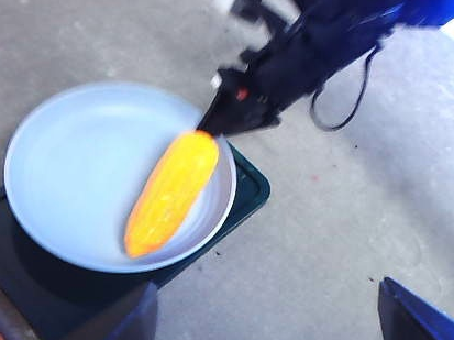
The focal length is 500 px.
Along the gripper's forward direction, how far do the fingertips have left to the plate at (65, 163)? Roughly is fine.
~14 inches

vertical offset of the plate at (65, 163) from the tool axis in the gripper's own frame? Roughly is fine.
4 inches down

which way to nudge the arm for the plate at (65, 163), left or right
left

